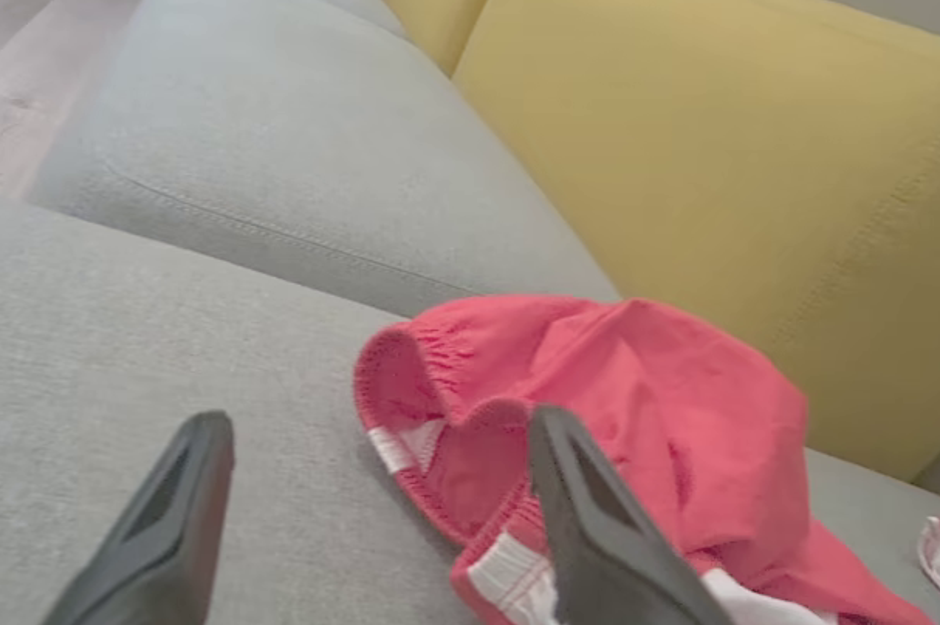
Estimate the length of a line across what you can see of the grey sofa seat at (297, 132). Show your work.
Physical size ≈ 50.0 cm
Edge pixels: (101, 73), (554, 211)
Size in the image = √((554 - 101)² + (211 - 73)²) = 474 px
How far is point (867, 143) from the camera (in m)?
0.62
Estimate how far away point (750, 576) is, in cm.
26.5
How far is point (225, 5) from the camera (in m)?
1.02
